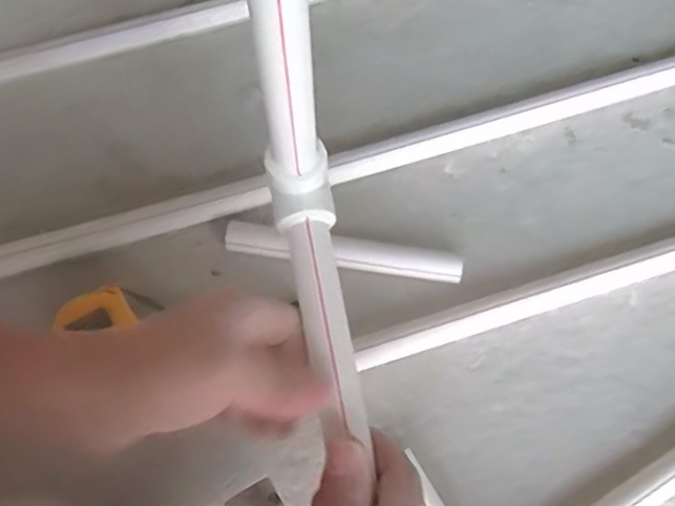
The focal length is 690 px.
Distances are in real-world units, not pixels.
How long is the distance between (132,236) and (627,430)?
433mm

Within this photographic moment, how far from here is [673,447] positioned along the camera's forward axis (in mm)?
529

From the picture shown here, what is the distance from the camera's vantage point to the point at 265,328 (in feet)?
1.21

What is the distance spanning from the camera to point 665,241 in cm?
57.1

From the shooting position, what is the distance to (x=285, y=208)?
0.41 metres

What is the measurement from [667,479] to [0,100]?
0.64 meters

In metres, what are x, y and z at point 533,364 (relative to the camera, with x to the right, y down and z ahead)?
(0.159, 0.090, 0.558)

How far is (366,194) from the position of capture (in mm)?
600

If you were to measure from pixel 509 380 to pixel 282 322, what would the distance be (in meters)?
0.25

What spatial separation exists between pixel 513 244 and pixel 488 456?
0.573ft

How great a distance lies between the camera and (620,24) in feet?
2.19

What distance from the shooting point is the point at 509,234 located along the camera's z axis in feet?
1.92

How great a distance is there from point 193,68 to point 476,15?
0.28 meters

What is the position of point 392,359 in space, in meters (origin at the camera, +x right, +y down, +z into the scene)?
(0.043, 0.083, 0.538)

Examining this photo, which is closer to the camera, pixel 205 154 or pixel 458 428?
pixel 458 428

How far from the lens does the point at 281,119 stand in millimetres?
356

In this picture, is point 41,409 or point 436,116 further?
point 436,116

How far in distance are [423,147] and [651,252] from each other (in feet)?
0.69

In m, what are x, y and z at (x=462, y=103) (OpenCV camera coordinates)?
(0.117, -0.140, 0.647)

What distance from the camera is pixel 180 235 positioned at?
1.963 ft

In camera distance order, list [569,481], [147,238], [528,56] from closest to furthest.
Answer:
1. [569,481]
2. [147,238]
3. [528,56]

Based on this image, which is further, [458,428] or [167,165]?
[167,165]

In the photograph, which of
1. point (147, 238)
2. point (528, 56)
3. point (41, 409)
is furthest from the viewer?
point (528, 56)
